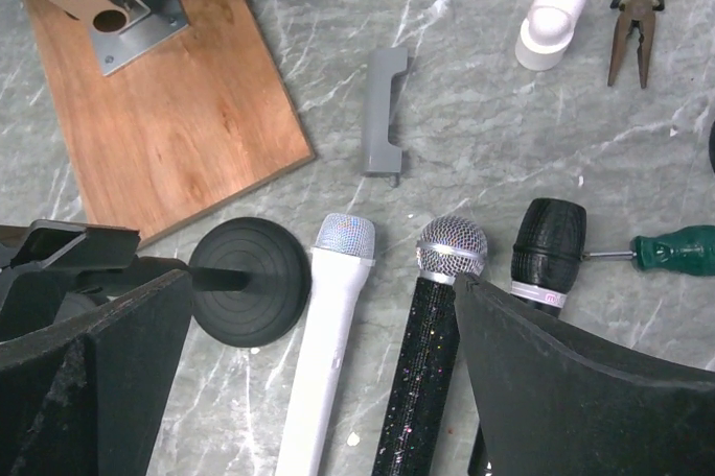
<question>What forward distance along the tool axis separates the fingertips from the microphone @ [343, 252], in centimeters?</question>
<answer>I'd say 11.3 centimeters.</answer>
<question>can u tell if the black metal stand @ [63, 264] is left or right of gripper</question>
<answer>Easy: left.</answer>
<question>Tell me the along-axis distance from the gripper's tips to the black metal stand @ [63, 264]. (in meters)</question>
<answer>About 0.014 meters along the axis.</answer>
